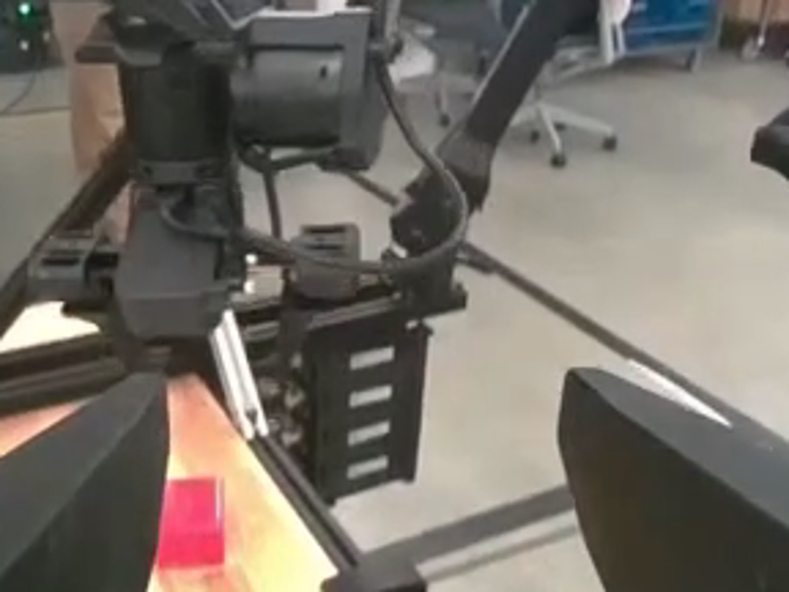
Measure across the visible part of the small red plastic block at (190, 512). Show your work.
Real size ≈ 5.9 cm
Edges: (190, 478), (190, 568)
Size in pixels = 568 - 478 = 90 px
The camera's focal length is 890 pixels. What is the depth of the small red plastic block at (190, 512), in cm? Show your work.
Depth = focal length · real size / size in pixels = 890 · 5.9 / 90 = 58.3 cm
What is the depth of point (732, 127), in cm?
476.3
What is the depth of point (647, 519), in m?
0.086
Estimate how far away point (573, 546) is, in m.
1.838
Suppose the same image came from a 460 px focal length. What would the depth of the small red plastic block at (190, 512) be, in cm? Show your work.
Depth = focal length · real size / size in pixels = 460 · 5.9 / 90 = 30.2 cm
